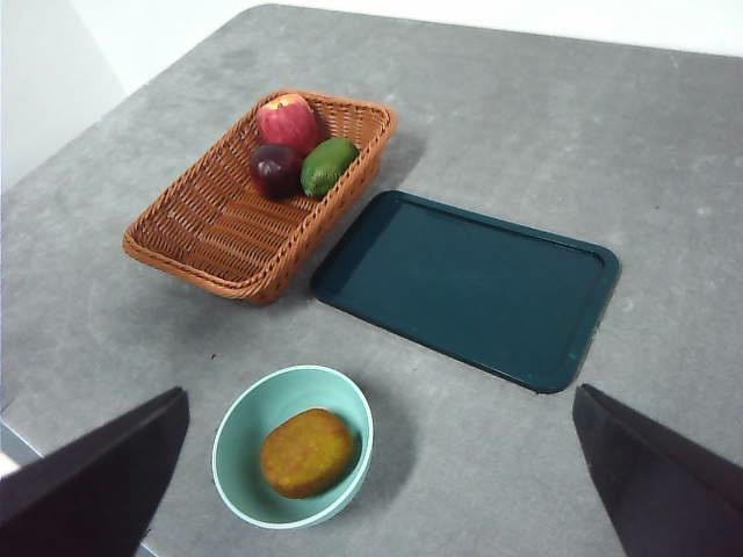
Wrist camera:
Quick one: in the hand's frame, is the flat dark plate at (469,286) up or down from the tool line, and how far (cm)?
11.7 down
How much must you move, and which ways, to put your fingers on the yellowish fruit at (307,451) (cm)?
5.5 to the left, 19.1 down, 21.3 forward
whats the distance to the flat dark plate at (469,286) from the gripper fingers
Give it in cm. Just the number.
38.7
